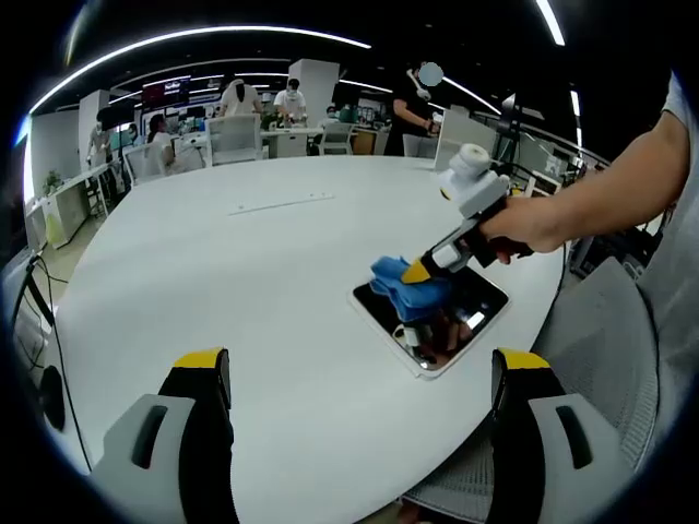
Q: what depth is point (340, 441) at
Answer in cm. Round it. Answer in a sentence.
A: From the lens, point (340, 441) is about 16 centimeters away.
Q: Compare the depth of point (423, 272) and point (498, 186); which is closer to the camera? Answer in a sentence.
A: Between point (498, 186) and point (423, 272), the nearer to the camera turns out to be point (498, 186).
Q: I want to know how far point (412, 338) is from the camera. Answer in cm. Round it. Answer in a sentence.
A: Relative to the camera, point (412, 338) sits at a depth of 27 centimeters.
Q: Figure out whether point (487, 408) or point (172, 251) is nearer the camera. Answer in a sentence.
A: Depth-wise, of point (172, 251) and point (487, 408), the nearer is point (487, 408).
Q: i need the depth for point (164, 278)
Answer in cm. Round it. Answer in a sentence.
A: Point (164, 278) has a depth from the camera of 30 centimeters.
